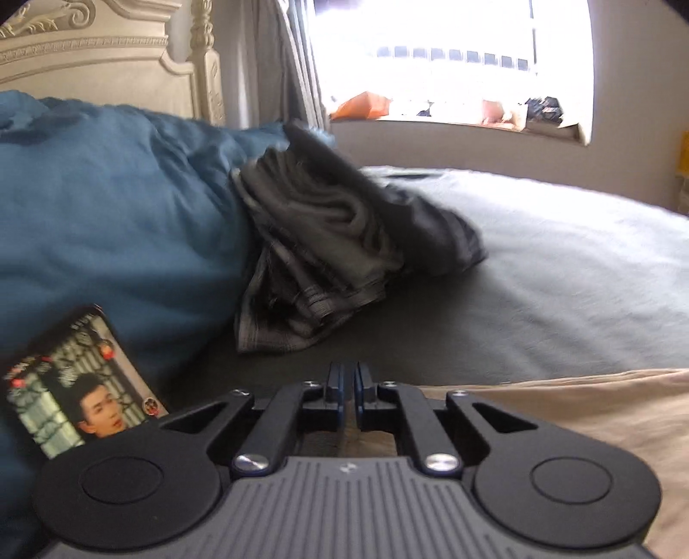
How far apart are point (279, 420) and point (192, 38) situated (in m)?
1.296

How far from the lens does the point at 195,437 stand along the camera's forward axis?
0.063 metres

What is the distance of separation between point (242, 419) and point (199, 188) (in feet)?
0.904

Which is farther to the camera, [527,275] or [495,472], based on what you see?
[527,275]

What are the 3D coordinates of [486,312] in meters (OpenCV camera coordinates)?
(0.139, 0.020, 0.303)

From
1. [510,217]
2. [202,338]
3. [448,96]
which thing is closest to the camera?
[202,338]

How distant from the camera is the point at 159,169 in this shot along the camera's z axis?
25.5cm

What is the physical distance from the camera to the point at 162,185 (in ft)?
0.774

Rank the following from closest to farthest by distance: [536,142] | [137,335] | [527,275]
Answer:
[137,335] < [527,275] < [536,142]

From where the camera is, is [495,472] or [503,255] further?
[503,255]

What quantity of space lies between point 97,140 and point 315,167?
0.708 ft

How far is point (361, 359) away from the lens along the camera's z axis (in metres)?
0.261

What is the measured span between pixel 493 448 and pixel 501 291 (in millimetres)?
306

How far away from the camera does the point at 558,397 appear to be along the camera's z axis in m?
0.162

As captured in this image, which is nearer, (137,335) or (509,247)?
(137,335)

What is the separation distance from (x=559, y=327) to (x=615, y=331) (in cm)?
7.5

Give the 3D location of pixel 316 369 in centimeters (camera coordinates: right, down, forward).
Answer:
(-2.6, 6.3, 25.7)

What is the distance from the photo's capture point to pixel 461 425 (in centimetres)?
7.9

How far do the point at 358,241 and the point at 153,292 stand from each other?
6.62 inches

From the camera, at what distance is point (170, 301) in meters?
0.204

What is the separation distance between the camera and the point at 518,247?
425mm

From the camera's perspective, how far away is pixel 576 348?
0.243 m

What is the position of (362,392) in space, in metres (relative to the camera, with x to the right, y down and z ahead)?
(0.005, 0.035, 0.108)
